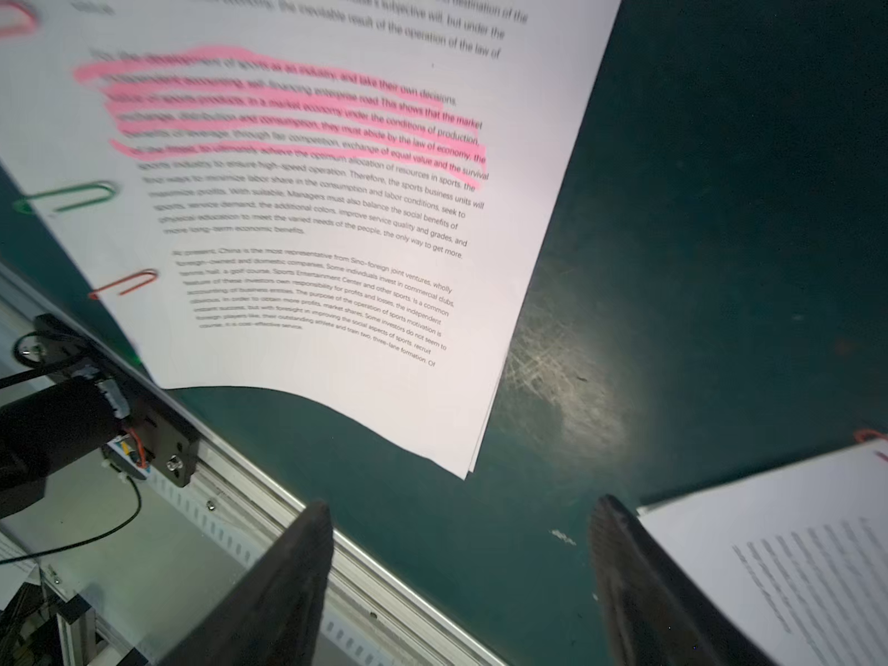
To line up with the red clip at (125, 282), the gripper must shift left.
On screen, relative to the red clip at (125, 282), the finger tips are lower.
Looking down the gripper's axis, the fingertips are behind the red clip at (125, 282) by 21.4 centimeters.
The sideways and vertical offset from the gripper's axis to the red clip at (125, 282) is 26.8 centimeters to the left and 2.8 centimeters down.
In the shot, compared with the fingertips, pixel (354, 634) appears lower.
